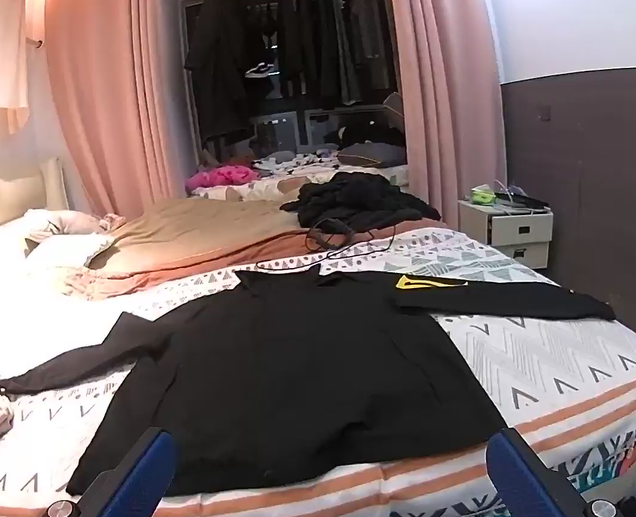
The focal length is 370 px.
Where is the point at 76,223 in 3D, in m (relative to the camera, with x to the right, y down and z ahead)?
(-1.231, -0.232, 1.635)

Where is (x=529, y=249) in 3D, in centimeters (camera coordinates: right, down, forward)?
(111.8, -8.5, 177.6)

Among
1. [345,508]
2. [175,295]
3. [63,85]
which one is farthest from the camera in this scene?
[63,85]

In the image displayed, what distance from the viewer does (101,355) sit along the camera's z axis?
71.0 cm

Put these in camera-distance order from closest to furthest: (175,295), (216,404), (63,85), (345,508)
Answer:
(345,508) → (216,404) → (175,295) → (63,85)

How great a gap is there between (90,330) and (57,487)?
65.5 cm

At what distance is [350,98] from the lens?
2.278 meters

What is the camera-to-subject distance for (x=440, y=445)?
14.52 inches

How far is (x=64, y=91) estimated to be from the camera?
167.3 cm

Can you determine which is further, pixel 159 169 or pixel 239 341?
pixel 159 169

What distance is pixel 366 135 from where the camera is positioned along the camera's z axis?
94.91 inches

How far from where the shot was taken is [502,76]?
2.045 metres

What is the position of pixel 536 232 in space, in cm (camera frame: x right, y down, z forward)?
(114.5, -18.0, 174.3)

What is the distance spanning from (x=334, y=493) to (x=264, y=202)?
173.1 centimetres

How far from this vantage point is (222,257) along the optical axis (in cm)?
134.1

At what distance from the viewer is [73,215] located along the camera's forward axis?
1646 millimetres

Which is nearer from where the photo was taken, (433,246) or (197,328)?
(197,328)

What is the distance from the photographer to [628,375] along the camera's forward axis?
17.11 inches

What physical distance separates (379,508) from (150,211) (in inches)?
74.66

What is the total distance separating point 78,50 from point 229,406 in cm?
227.2

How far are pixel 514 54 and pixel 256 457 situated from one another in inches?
98.24

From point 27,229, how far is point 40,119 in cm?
85.6
